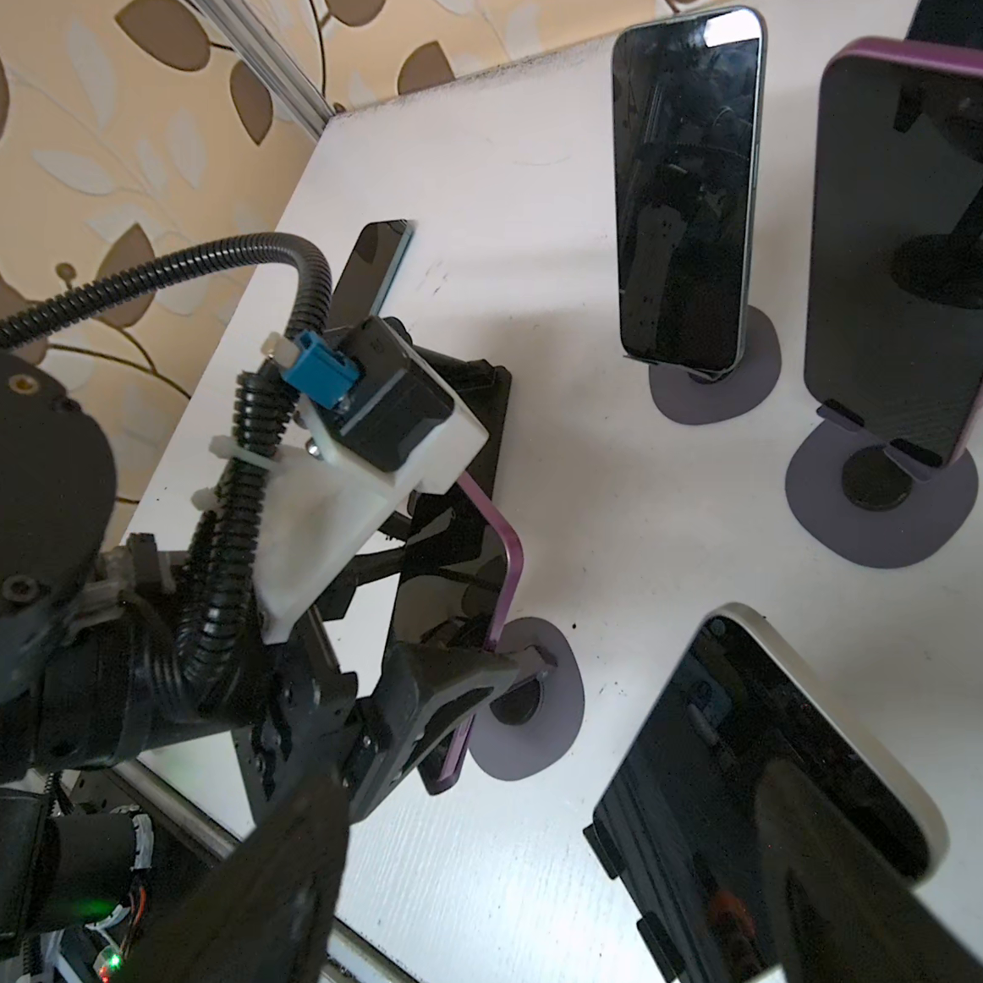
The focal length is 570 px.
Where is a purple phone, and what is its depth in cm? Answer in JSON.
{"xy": [958, 134], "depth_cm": 14.8}
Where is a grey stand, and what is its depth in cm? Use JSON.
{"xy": [884, 539], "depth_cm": 28.6}
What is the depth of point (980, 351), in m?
0.185
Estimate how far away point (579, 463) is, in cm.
38.4
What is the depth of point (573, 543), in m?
0.364
